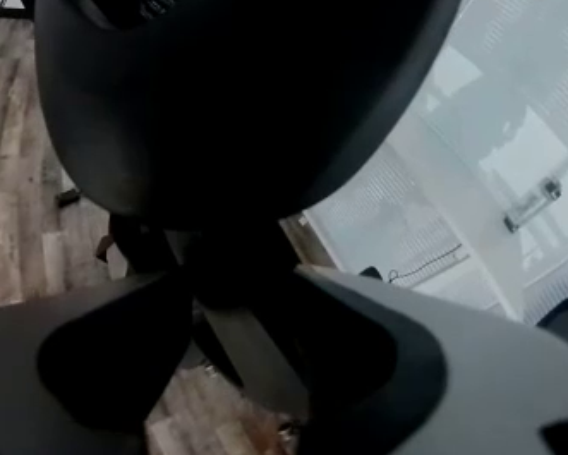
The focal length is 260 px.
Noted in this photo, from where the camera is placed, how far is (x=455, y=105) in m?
0.989

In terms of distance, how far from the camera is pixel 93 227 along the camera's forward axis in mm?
1002

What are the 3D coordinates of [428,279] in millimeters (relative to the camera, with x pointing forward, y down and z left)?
(1127, 252, -628)

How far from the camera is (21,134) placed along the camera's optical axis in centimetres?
90.7

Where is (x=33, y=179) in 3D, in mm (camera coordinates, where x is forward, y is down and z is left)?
(894, -134, 1159)

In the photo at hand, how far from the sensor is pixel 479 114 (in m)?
0.934

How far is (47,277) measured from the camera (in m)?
0.815

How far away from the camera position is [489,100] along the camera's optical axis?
0.883m

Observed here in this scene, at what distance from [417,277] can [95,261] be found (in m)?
1.375

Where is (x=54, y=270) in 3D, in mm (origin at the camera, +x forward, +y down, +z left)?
(841, 235, 885)

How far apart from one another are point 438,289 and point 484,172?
0.542 meters

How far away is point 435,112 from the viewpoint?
1.062 m

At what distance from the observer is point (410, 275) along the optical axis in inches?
46.31

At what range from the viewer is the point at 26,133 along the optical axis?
36.51 inches
